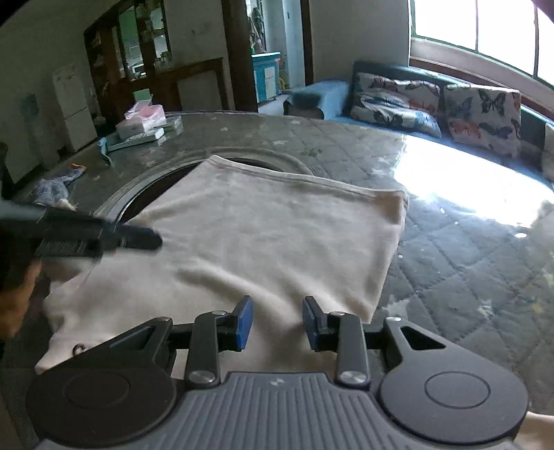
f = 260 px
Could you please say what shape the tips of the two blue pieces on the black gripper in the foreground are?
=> Narrow and tapered
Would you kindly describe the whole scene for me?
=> A pale cream cloth is spread out on a dark grey surface, with black gripper fingers in the foreground and a hand holding another black device at the left. Behind it are a blue sofa with patterned cushions, bright windows and an open doorway.
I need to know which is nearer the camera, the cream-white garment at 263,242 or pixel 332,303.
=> pixel 332,303
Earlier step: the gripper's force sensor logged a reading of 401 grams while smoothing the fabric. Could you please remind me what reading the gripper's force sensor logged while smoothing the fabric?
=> The force sensor logged a reading of 401 grams.
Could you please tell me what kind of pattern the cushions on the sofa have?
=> A mottled, floral-like print
